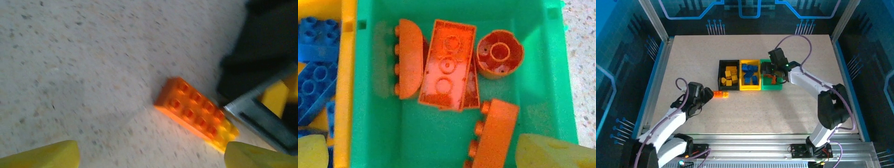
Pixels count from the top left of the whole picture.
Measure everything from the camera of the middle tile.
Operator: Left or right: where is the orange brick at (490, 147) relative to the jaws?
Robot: right
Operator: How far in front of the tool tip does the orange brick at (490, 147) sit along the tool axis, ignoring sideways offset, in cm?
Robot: 5.2 cm
